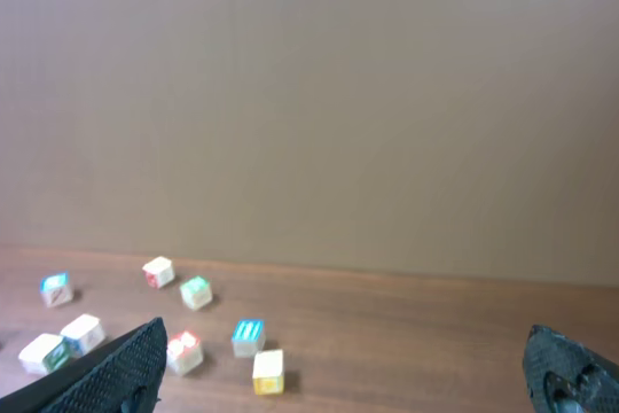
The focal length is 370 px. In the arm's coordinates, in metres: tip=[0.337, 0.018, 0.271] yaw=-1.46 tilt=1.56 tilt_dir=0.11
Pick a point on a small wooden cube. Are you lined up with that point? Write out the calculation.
Small wooden cube: pixel (269, 359)
Where the gripper would land, going straight down: below the image
Gap right in the image: about -0.081 m
Gap up in the image: about 0.220 m
Image right, in the arm's axes = (cos(yaw), sin(yaw)) = (cos(-1.46), sin(-1.46)) = (0.111, -0.994)
Image up, in the arm's axes = (-sin(yaw), cos(yaw)) = (0.994, 0.111)
Move = gap right * image right + gap up * image up = -0.081 * (0.111, -0.994) + 0.220 * (0.994, 0.111) = (0.210, 0.105) m
Goal = tip + move = (0.337, 0.018) + (0.210, 0.105) = (0.547, 0.123) m
Distance to move = sqrt(0.210^2 + 0.105^2) = 0.235 m
Lined up (within 0.02 m)? 0.235 >= 0.02, so no
